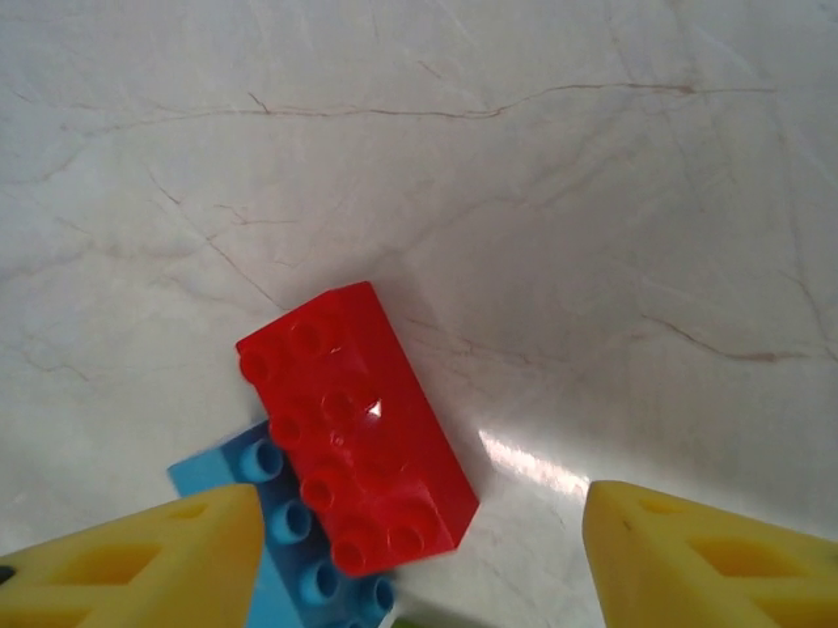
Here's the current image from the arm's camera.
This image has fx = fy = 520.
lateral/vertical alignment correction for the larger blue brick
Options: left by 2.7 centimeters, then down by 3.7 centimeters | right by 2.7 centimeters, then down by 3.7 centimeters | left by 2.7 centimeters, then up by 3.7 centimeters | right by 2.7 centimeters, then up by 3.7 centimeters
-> left by 2.7 centimeters, then down by 3.7 centimeters
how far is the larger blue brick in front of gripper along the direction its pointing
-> 1.0 centimeters
